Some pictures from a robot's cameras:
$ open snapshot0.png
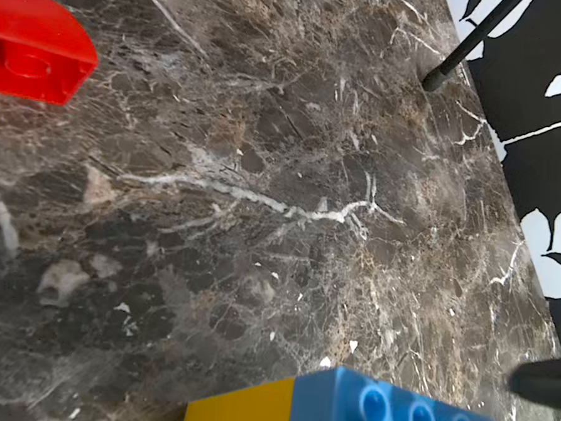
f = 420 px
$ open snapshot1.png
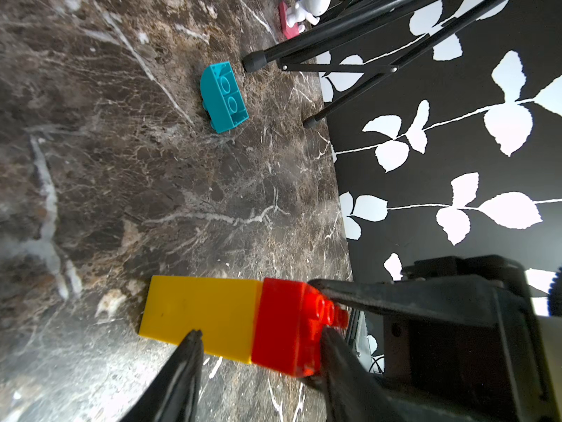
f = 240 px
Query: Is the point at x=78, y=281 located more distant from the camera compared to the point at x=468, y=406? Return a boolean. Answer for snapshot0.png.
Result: False
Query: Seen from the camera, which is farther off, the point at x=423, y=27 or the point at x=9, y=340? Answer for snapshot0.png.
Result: point at x=423, y=27
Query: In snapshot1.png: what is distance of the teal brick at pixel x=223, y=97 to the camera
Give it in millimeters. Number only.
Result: 204
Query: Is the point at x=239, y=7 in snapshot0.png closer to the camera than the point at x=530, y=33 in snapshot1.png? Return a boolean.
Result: True
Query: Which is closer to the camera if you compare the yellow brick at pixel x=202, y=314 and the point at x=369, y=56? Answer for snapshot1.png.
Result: yellow brick at pixel x=202, y=314
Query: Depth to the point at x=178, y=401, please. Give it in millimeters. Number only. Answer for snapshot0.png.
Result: 169
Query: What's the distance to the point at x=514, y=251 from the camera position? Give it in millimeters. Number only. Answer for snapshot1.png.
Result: 629
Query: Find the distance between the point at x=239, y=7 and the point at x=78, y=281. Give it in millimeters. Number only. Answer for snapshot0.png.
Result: 184
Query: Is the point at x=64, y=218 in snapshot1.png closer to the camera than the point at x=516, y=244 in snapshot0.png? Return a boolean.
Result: True
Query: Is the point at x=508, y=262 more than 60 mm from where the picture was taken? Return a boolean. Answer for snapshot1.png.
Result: True
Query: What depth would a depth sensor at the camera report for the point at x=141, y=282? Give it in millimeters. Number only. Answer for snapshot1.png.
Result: 135
